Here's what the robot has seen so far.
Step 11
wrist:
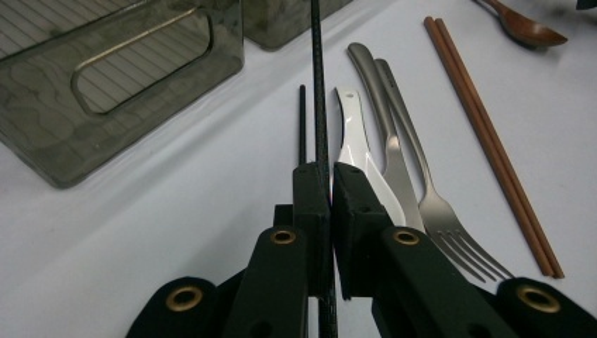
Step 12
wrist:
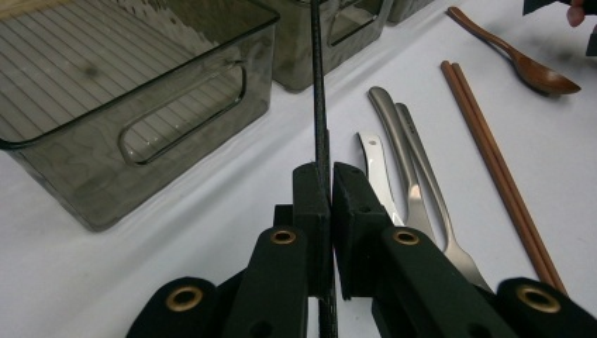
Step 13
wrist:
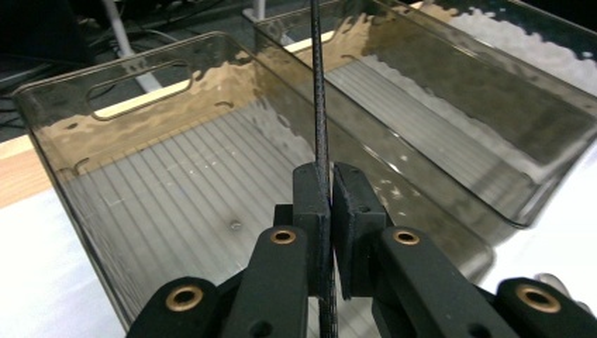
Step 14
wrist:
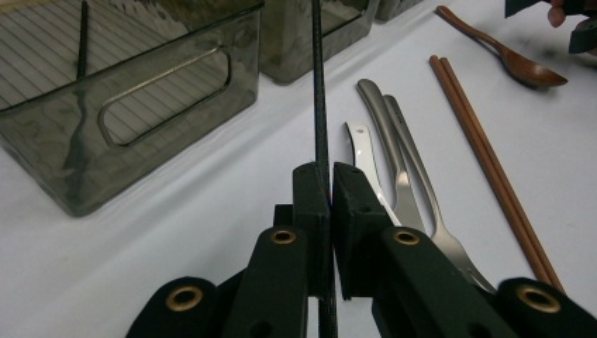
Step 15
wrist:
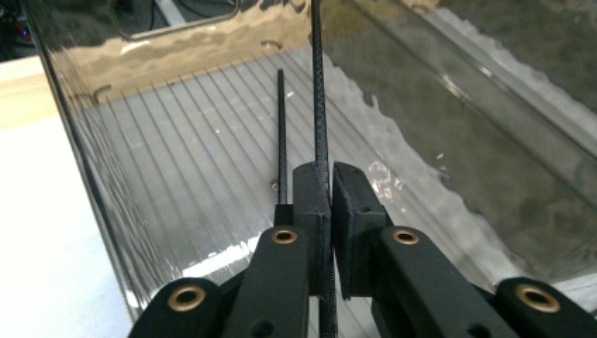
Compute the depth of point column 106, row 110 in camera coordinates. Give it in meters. 0.203 m
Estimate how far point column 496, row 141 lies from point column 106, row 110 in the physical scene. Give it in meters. 0.230 m
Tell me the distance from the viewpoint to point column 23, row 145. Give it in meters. 0.182 m
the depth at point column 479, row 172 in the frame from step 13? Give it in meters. 0.290 m
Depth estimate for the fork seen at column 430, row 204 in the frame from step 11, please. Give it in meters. 0.184 m
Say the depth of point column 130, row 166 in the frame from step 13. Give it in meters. 0.253 m
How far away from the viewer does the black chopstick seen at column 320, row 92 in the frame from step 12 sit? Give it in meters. 0.143 m
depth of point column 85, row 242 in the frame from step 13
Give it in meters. 0.137 m
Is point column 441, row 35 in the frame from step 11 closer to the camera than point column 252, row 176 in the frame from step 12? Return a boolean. false
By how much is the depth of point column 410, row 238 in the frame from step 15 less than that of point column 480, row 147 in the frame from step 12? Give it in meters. 0.175 m
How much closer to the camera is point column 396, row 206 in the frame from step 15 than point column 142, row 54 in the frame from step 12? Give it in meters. 0.074 m
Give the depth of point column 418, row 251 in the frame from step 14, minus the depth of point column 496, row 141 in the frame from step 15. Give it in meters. -0.071 m
